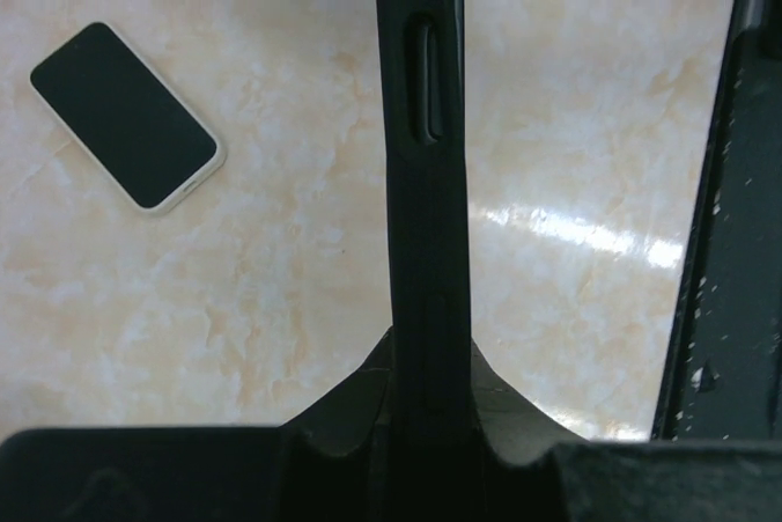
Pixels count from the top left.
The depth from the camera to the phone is 357 millimetres.
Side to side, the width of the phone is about 72 millimetres.
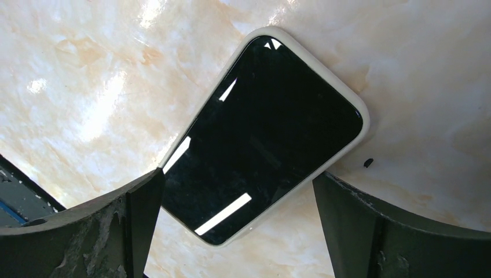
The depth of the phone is 132 millimetres.
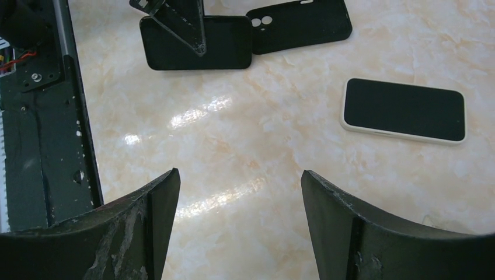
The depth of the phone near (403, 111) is 321 millimetres.
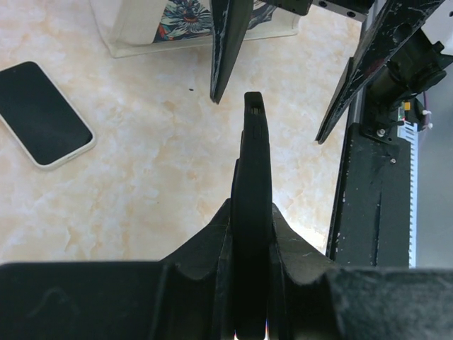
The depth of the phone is 373 millimetres.
